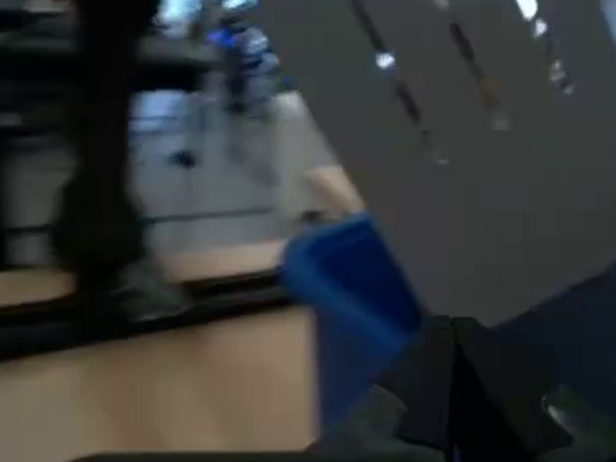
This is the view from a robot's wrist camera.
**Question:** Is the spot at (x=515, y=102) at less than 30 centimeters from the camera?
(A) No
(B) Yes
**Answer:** (B)

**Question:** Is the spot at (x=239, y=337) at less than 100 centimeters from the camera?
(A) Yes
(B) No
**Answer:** (A)

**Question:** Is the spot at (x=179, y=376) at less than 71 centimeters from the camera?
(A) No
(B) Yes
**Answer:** (B)

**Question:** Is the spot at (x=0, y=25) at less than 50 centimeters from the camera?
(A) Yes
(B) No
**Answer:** (B)

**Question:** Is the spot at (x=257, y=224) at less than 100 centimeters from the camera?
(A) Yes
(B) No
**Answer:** (B)

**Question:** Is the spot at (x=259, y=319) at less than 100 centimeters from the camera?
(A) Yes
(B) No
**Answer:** (A)

